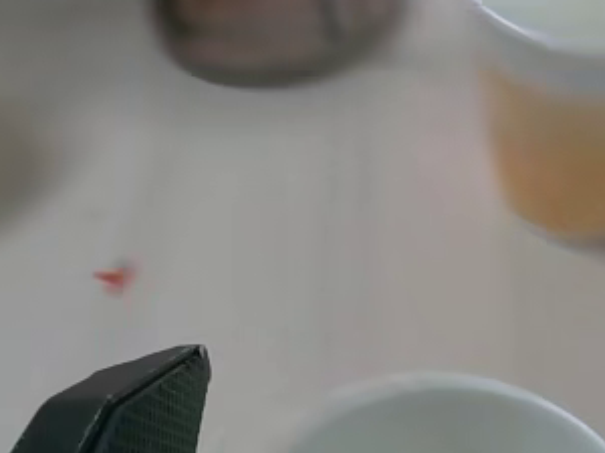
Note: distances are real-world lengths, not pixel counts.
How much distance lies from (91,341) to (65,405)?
0.603 ft

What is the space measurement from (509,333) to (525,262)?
0.027m

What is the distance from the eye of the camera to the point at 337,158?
0.940 ft

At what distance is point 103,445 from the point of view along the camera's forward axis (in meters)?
0.072

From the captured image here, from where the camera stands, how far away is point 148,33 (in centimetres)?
34.4

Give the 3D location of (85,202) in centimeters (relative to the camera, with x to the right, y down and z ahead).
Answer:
(-7.5, -0.8, 29.4)

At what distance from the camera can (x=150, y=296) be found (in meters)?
0.263

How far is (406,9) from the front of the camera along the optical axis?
0.326m

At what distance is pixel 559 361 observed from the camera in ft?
0.716

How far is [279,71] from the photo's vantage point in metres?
0.317

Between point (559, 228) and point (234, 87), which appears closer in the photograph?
point (559, 228)

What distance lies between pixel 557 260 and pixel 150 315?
0.425ft

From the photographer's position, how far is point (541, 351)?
22.2 cm

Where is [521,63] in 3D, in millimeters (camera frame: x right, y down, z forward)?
(56, -41, 201)

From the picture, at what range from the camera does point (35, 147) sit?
315 millimetres

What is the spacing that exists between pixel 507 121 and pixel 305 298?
8.3 centimetres

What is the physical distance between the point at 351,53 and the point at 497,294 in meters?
0.123

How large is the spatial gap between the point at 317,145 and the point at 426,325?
8.6 cm

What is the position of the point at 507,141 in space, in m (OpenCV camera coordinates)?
(0.060, -0.025, 0.232)
